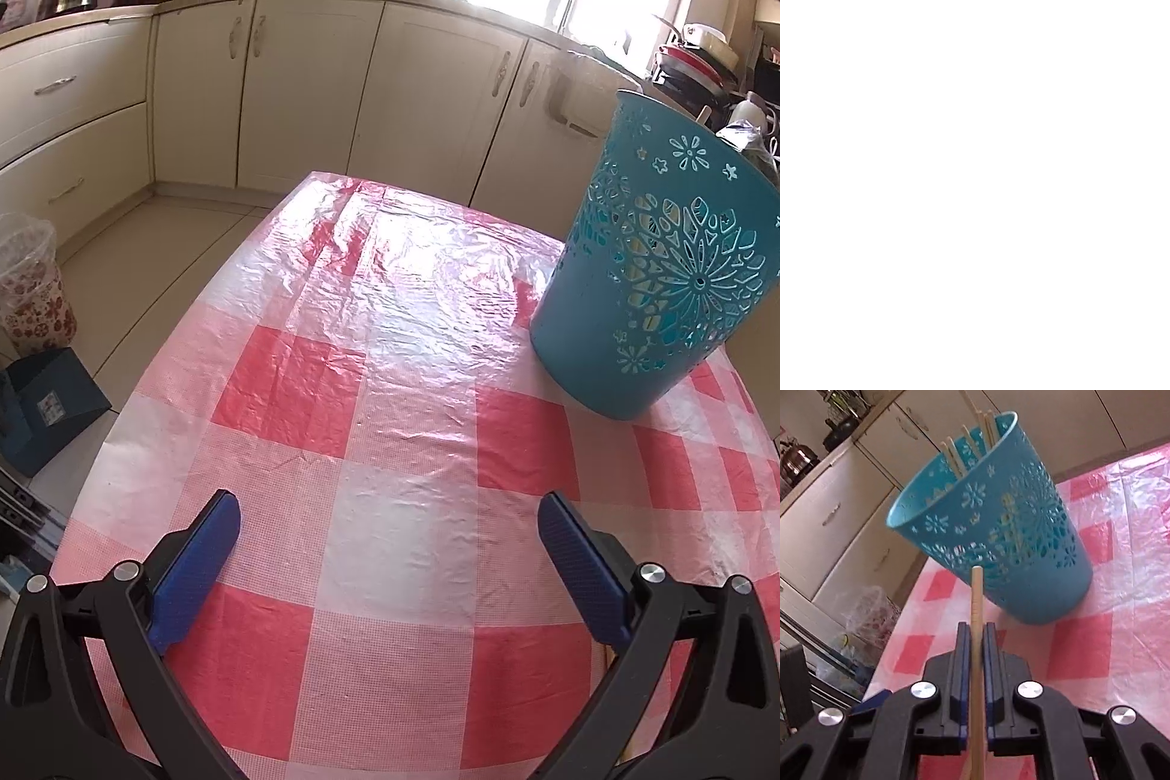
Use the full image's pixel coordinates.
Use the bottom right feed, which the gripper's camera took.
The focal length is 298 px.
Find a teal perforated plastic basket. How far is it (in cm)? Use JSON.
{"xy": [1001, 522], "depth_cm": 19.5}
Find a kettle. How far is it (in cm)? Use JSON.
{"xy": [796, 461], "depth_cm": 135.4}
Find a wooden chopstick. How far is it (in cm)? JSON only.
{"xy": [977, 604], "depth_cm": 14.1}
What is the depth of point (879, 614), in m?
1.027
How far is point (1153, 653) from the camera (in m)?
0.177
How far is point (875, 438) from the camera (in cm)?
134.7
